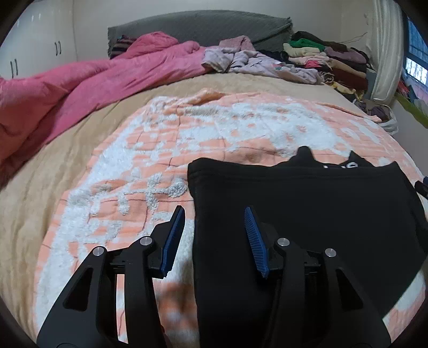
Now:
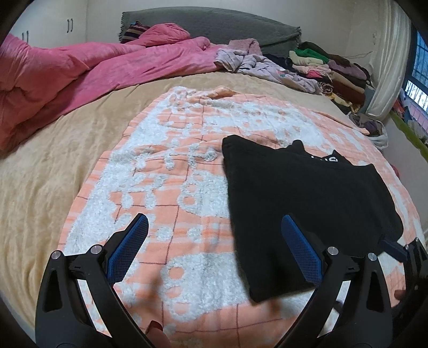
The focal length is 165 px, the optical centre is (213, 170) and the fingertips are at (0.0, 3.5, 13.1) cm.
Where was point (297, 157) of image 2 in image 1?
[304, 172]
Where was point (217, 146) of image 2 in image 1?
[187, 172]
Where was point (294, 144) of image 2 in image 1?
[298, 154]
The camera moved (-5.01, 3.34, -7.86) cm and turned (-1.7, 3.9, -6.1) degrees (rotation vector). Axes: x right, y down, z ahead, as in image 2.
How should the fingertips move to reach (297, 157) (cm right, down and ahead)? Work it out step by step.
Same point in image 1: (304, 172)
Lens distortion: too large to triangulate
Depth by eye ≈ 26.7 cm
Right of the camera ≈ 14.8 cm
Down from the camera ≈ -2.4 cm
Offset = (right, down, depth) - fingertips = (14.8, -2.4, 26.7) - (0.0, 3.5, 13.1) = (14.8, -5.9, 13.6) cm
Between the fingers? no
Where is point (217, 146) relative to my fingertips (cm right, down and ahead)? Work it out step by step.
Same point in image 1: (187, 172)
Lens distortion: small
With the camera's turn undone = (187, 172) rotated by (1.7, -3.9, 6.1) degrees = (176, 164)
Shift in x = 176 - 217 = -41 px
Pixels from centre = 176 - 213 = -37 px
Depth = (focal length · move right - pixels from centre · move ahead) / shift = (165 · (-5.01) - (-37) · (-7.86)) / (-41) = (-826.65 - 290.82) / (-41) = -1117.47 / (-41) = 27.3 cm
Right of the camera = (x - centre x) · depth / focal length = (217 - 213) · 27.3 / 165 = 0.7 cm
Down from the camera = (y - centre y) · depth / focal length = (146 - 170) · 27.3 / 165 = -4.0 cm
Offset = (right, down, depth) - fingertips = (0.7, -4.0, 27.3) - (0.0, 3.5, 13.1) = (0.7, -7.5, 14.2) cm
Between the fingers? no
